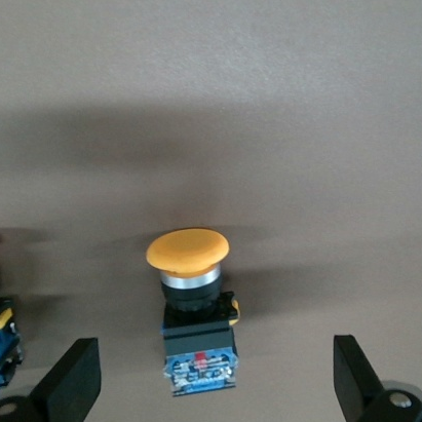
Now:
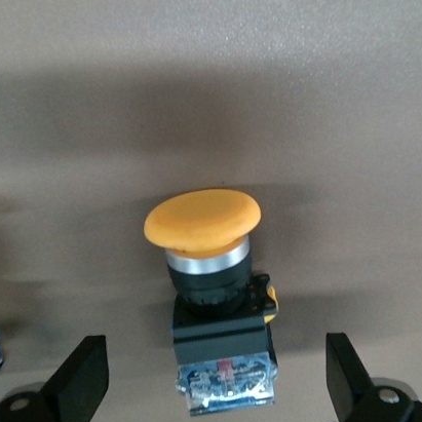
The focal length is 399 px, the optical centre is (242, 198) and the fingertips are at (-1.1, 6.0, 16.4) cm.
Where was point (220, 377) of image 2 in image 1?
[196, 365]
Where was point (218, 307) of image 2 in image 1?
[197, 313]
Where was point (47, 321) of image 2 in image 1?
[62, 326]
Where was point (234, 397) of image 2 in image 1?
[206, 382]
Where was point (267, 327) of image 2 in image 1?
[231, 328]
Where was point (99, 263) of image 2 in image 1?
[107, 280]
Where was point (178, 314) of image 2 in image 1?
[167, 318]
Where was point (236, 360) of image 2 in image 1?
[208, 353]
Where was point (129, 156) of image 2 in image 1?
[133, 199]
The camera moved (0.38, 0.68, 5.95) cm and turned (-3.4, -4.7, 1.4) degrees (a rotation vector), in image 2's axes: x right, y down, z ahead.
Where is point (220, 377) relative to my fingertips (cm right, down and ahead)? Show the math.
Match in image 1: (196, 365)
Lens distortion: small
With the camera's turn undone = (196, 365) rotated by (3.4, 4.7, -1.4) degrees = (233, 338)
Parallax in y = 338 - 377 = -39 px
Pixels from centre = 338 - 198 = 140 px
Depth = (focal length * move down - pixels from centre * move ahead) / parallax = (399 * 0.68 - 140 * 5.95) / (-39) = (271.32 - 833) / (-39) = -561.68 / (-39) = 14.4 cm
Right of the camera = (x - centre x) * depth / focal length = (220 - 242) * 14.4 / 399 = -0.8 cm
Down from the camera = (y - centre y) * depth / focal length = (377 - 198) * 14.4 / 399 = 6.5 cm
From the fingertips = (right, down, depth) - fingertips = (-0.8, 6.5, 14.4) - (-1.1, 6.0, 16.4) = (0.3, 0.5, -2.0) cm
Would the fingertips close on that exact spot? yes
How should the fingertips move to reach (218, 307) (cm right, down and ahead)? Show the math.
Match in image 1: (197, 313)
Lens distortion: small
With the camera's turn undone = (197, 313) rotated by (3.4, 4.7, -1.4) degrees = (233, 288)
Parallax in y = 288 - 307 = -19 px
Pixels from centre = 288 - 198 = 90 px
Depth = (focal length * move down - pixels from centre * move ahead) / parallax = (399 * 0.68 - 90 * 5.95) / (-19) = (271.32 - 535.5) / (-19) = -264.18 / (-19) = 13.9 cm
Right of the camera = (x - centre x) * depth / focal length = (218 - 242) * 13.9 / 399 = -0.8 cm
Down from the camera = (y - centre y) * depth / focal length = (307 - 198) * 13.9 / 399 = 3.8 cm
From the fingertips = (right, down, depth) - fingertips = (-0.8, 3.8, 13.9) - (-1.1, 6.0, 16.4) = (0.3, -2.2, -2.5) cm
Would the fingertips close on that exact spot? no
